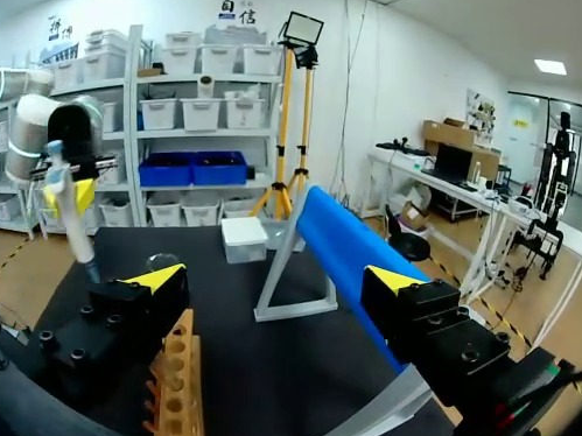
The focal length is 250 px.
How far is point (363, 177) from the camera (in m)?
2.852
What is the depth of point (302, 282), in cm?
52.4
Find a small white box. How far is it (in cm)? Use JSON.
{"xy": [244, 236], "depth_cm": 59.7}
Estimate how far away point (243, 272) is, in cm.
55.4
